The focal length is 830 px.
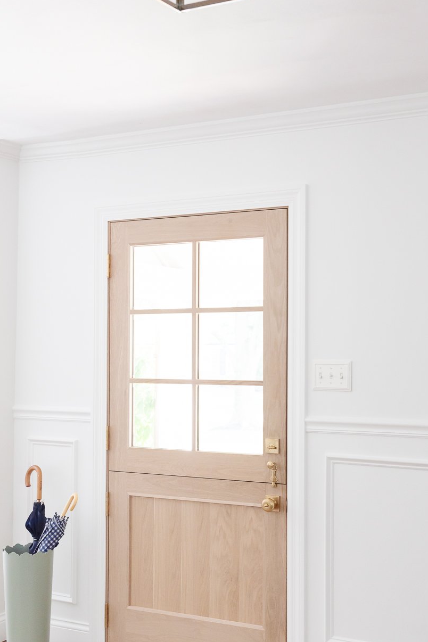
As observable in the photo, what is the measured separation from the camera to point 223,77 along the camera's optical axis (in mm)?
3161

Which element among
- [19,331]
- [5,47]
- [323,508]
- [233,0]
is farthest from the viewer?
[19,331]

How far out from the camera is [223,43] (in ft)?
9.26

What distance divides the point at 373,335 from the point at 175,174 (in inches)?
47.8

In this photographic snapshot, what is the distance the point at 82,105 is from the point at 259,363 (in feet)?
4.42

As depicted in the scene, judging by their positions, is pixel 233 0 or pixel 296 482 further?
pixel 296 482

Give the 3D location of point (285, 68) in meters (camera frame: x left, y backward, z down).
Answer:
(-0.26, -3.06, -0.93)

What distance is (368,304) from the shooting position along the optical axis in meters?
3.42

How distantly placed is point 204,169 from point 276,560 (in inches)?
69.8

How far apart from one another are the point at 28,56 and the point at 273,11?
0.95 m

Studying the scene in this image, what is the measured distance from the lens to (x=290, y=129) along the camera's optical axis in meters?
3.60

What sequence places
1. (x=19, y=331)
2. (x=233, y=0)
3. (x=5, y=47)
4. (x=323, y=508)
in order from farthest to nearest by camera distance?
(x=19, y=331), (x=323, y=508), (x=5, y=47), (x=233, y=0)

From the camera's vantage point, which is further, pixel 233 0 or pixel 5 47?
pixel 5 47

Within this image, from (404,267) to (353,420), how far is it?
0.66 meters

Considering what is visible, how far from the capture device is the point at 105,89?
10.9 ft

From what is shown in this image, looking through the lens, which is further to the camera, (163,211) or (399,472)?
(163,211)

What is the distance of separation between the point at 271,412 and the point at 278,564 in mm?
651

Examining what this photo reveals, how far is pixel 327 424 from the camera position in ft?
11.4

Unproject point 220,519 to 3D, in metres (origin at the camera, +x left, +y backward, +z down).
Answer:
(-0.03, -3.69, 0.89)

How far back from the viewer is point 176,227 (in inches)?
152

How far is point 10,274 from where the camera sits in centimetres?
426

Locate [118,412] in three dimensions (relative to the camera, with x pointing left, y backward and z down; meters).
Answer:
(0.46, -3.97, 0.44)

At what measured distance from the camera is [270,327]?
3.62 metres
